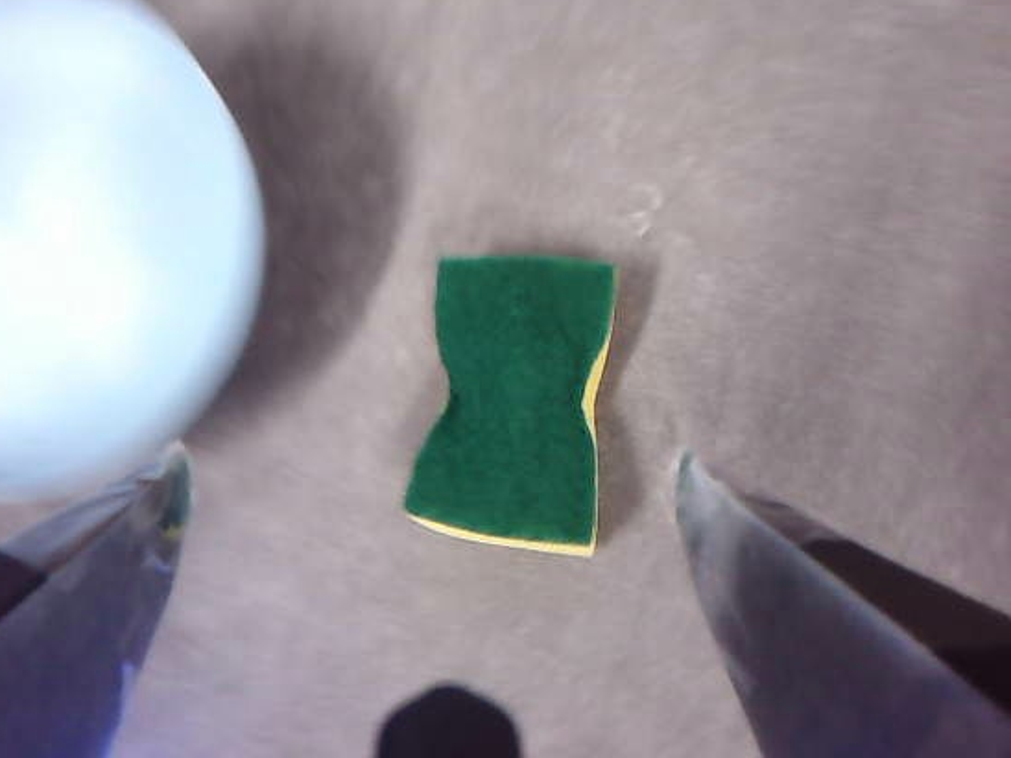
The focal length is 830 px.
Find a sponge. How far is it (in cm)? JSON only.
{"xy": [504, 476], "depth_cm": 28.3}
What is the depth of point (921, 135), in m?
0.306
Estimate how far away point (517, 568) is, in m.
0.307
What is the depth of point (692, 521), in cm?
12.6
